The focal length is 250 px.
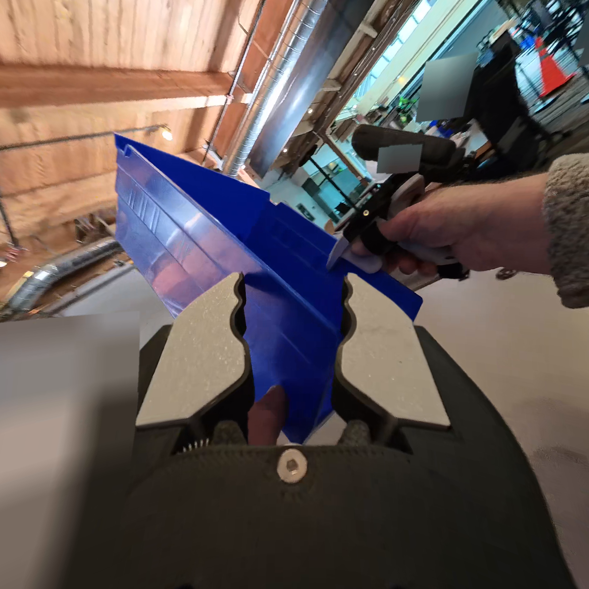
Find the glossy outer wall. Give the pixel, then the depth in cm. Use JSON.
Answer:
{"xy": [165, 239], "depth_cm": 20.1}

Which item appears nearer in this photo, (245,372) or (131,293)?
(245,372)

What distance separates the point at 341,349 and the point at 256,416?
67 millimetres

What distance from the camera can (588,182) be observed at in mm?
140

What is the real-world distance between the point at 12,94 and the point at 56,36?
0.604m

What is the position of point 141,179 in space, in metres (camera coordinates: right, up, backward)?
(-0.130, 0.098, -0.211)

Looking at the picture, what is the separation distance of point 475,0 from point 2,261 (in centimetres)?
843.1

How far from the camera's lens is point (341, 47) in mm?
3159

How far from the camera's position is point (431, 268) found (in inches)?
10.35

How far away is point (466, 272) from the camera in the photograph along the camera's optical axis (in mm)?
255

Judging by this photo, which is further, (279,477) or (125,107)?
(125,107)

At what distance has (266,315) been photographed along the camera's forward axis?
0.476ft

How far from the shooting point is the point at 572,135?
2.241 m

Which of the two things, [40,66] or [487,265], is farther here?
[40,66]

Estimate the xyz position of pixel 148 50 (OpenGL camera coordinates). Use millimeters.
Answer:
(-1464, 2436, -2469)

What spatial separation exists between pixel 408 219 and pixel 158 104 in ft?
11.044

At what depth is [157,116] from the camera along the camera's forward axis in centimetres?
317.4

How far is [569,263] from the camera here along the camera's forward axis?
0.157m
